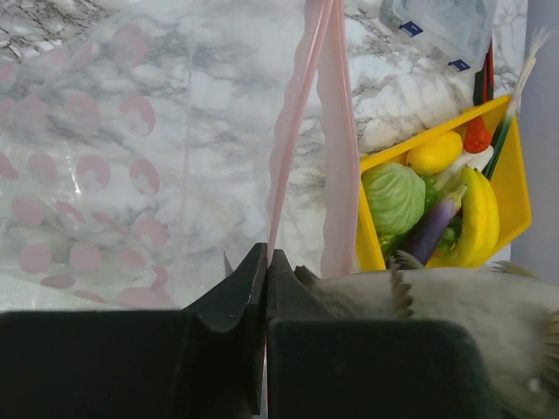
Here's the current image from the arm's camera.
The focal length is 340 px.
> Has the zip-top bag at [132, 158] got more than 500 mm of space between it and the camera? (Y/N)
N
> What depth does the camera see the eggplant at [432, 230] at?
approx. 481 mm
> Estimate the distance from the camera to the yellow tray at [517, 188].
approx. 620 mm
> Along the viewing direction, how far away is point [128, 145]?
approx. 360 mm
